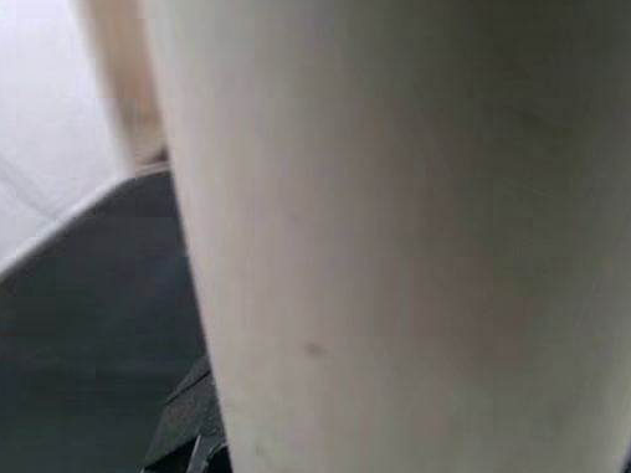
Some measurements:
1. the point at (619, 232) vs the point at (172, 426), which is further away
point at (172, 426)
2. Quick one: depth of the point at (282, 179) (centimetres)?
4.9
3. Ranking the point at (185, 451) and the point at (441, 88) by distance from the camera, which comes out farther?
point at (185, 451)
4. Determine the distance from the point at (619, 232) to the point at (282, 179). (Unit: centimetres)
3.3
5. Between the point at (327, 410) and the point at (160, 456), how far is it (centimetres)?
2.2
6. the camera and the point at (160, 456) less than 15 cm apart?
yep
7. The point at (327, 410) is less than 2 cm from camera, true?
nope
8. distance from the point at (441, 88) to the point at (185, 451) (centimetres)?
5.2
